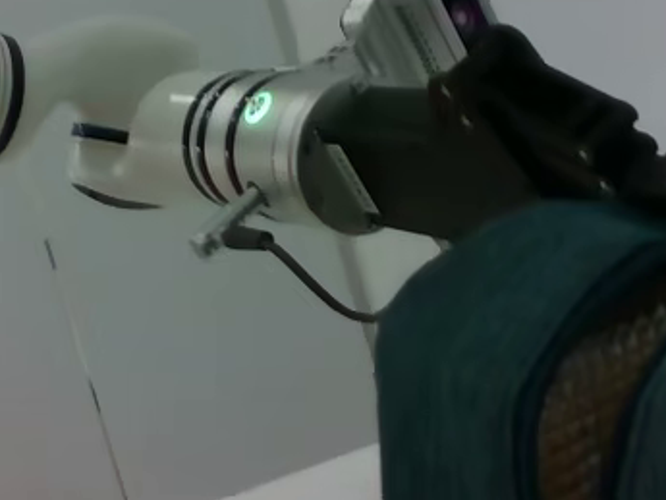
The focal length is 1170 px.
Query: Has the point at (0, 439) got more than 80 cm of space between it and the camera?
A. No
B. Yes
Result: B
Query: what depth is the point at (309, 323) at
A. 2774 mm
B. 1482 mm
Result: B
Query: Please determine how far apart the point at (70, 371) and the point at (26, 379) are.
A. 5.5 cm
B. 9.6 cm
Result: A
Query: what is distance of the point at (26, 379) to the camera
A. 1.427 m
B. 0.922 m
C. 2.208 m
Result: A
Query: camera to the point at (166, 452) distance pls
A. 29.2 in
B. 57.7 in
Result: B
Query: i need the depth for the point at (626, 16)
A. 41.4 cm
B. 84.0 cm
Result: B
